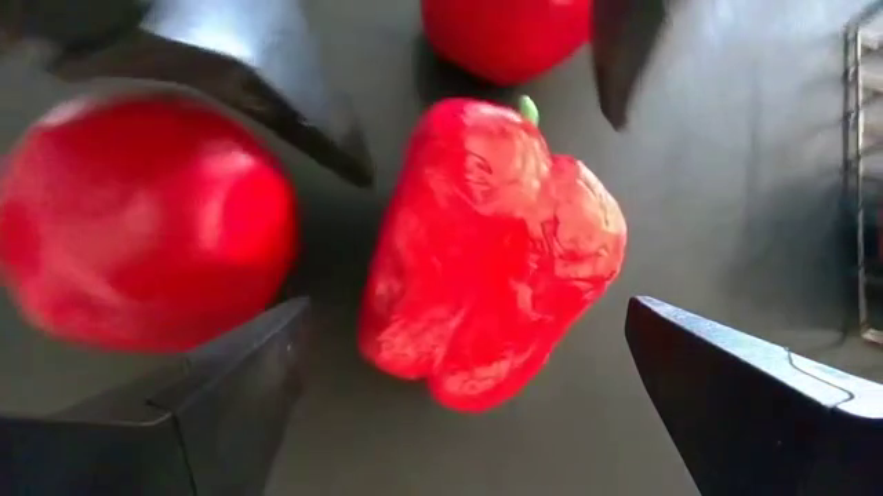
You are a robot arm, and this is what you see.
Fingers up or down in cam image for the bell pepper at (482, 248) = Up.
distance from camera to the bell pepper at (482, 248) = 97 mm.
the bell pepper at (482, 248) lateral offset from jaws = Left 2 mm.
